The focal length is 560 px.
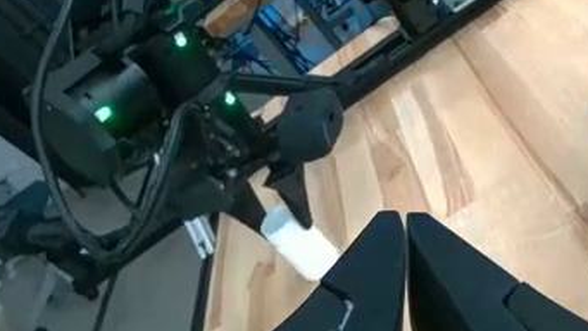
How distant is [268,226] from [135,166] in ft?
0.49

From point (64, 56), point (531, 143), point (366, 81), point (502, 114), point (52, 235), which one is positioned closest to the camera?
point (64, 56)

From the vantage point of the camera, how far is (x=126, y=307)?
9.224ft

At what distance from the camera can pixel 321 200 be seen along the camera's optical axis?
618 millimetres

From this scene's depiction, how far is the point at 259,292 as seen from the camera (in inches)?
22.81

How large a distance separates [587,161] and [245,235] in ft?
1.32

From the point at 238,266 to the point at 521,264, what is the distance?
0.34 m

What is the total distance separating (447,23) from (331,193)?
0.26 m

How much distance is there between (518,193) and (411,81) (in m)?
0.27

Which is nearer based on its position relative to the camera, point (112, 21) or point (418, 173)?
point (112, 21)

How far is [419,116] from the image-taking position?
1.972 feet

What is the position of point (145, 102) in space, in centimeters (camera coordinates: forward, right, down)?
(40.1, -10.1, -4.4)

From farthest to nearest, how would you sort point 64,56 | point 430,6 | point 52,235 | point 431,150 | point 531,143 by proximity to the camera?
point 52,235 → point 430,6 → point 431,150 → point 531,143 → point 64,56

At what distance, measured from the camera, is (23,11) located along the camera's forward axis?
0.65m

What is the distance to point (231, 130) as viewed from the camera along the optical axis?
0.44 m

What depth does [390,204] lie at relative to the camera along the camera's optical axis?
531 millimetres

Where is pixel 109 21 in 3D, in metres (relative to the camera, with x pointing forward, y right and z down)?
(0.395, -0.124, -0.098)

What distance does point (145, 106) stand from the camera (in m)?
0.40

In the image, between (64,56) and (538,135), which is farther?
(538,135)

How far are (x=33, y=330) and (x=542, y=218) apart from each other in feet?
11.09

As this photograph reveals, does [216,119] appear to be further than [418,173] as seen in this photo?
No

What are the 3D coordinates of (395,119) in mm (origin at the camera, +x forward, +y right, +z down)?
(629, 117, -52)

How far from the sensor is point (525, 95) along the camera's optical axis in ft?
1.65
